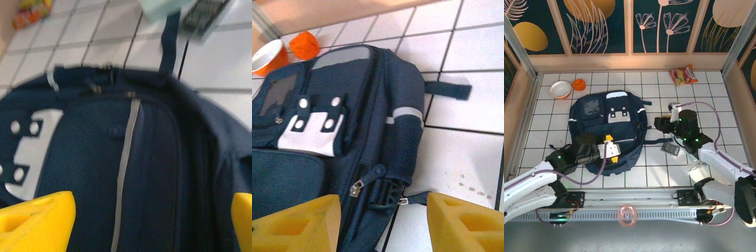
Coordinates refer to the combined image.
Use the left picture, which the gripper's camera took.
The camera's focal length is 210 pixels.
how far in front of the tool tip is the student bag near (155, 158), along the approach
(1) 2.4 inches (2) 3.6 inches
(2)
